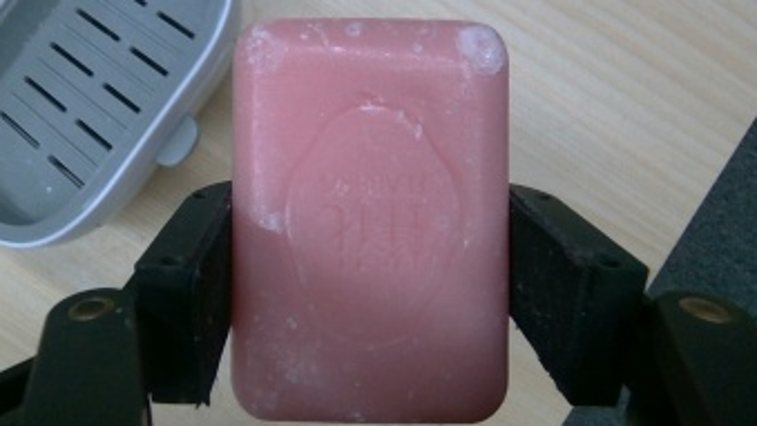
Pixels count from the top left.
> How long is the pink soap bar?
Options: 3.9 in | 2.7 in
2.7 in
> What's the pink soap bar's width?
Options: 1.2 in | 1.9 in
1.9 in
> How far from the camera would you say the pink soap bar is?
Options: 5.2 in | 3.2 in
3.2 in
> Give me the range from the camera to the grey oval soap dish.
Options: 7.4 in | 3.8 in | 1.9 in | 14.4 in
7.4 in
